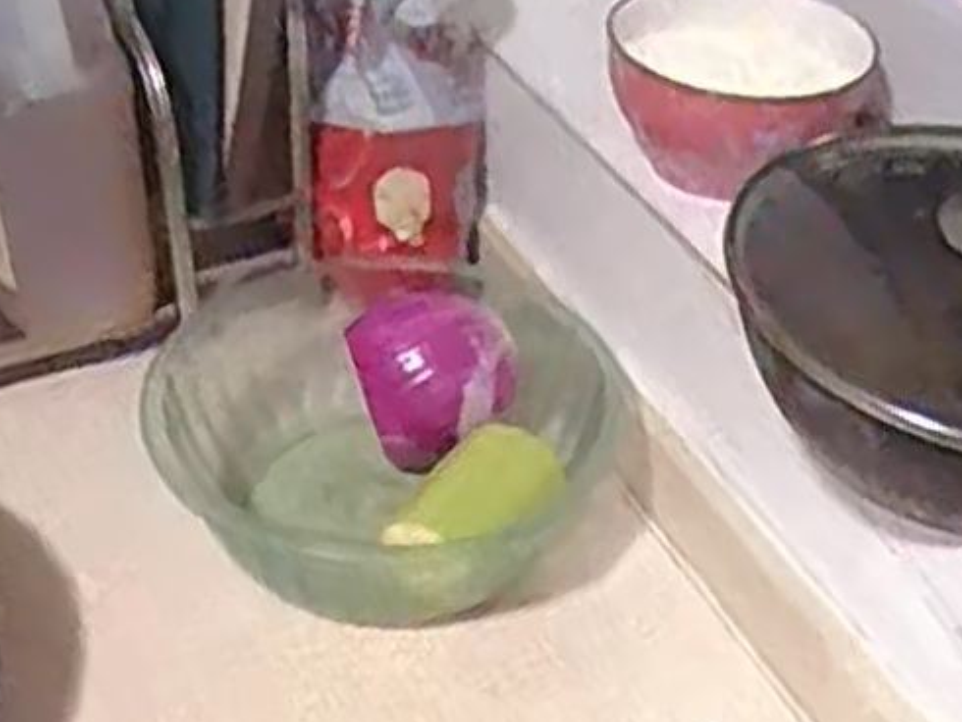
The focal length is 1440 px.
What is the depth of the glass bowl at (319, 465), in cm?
73.3
